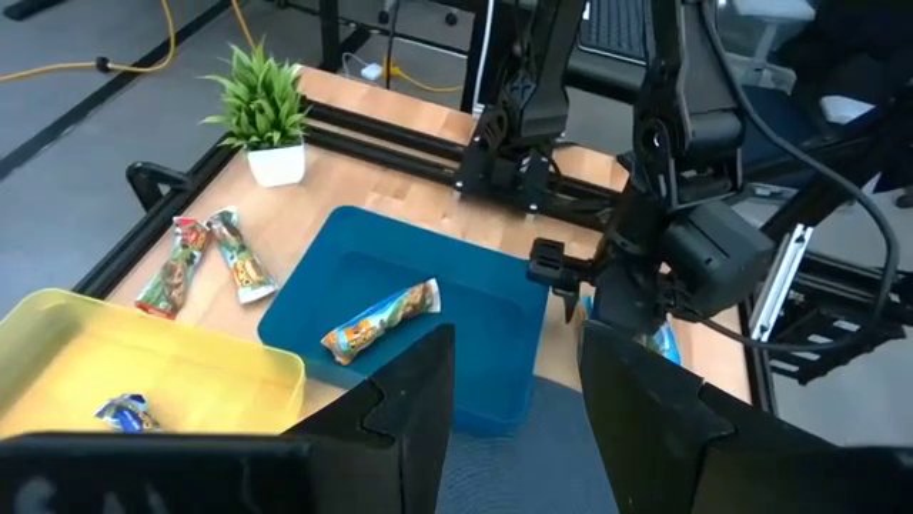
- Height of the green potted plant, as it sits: 154 millimeters.
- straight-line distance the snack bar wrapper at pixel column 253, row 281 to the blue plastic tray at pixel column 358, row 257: 122 millimeters.
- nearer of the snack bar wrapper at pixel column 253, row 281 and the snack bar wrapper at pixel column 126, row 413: The snack bar wrapper at pixel column 126, row 413.
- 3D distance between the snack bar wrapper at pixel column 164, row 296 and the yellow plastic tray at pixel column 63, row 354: 99 millimeters.
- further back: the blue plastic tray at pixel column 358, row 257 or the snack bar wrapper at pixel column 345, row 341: The blue plastic tray.
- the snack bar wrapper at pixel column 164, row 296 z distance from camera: 474 millimeters.
